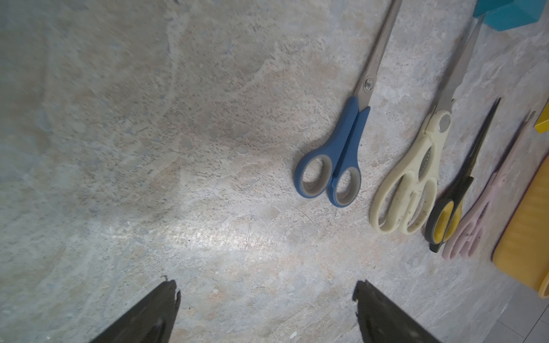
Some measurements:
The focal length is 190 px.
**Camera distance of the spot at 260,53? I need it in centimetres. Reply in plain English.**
The spot at 260,53 has a depth from the camera of 11.5 cm.

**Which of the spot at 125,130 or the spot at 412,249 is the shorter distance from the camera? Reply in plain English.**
Comparing how far the spot at 125,130 and the spot at 412,249 are from the camera, the nearer is the spot at 125,130.

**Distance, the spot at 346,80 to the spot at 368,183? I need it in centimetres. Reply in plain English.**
Taking depth into account, the spot at 346,80 and the spot at 368,183 are 9.1 cm apart.

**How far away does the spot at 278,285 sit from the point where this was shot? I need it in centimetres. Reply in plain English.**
The spot at 278,285 lies at roughly 17.5 cm from the camera.

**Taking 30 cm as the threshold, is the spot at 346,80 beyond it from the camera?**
No.

